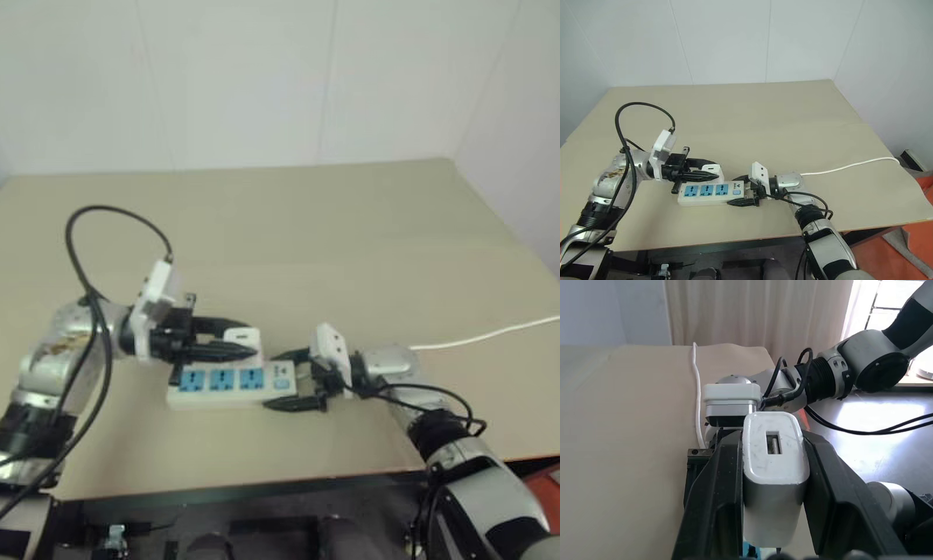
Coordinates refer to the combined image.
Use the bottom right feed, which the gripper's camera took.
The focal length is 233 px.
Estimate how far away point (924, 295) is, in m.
0.25
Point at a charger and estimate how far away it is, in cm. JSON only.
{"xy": [772, 461], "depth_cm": 7.5}
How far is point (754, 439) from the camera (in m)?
0.08
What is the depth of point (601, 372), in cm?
48.5
